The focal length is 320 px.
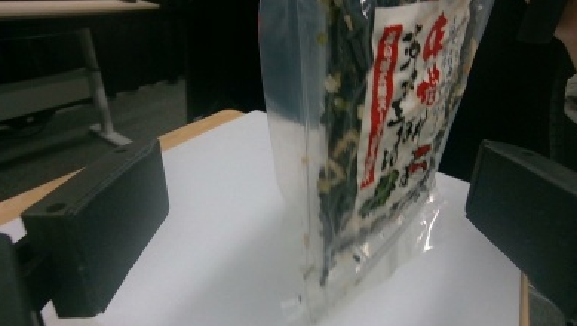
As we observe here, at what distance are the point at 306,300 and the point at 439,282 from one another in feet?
0.488

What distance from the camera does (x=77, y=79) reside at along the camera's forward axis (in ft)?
5.220

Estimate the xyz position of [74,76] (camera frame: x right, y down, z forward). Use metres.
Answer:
(-1.041, -0.423, 1.579)

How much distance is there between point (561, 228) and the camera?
64 mm

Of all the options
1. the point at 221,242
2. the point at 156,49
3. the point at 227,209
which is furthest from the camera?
the point at 156,49

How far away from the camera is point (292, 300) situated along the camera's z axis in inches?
12.28

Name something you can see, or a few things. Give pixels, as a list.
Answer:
- bag (367, 132)

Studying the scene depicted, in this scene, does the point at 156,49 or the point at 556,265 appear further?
the point at 156,49

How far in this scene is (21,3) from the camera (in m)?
1.083

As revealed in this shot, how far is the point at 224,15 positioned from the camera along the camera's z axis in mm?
1272

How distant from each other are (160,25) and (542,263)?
261.6cm

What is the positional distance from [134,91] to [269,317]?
240.2cm

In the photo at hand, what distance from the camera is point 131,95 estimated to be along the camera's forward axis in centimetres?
231.5

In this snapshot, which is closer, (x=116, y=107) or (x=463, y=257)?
(x=463, y=257)

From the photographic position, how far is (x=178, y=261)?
0.341 m

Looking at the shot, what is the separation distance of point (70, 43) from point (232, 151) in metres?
1.858

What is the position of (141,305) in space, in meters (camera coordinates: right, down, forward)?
(-0.134, 0.130, 0.295)

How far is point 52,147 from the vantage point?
1700 millimetres
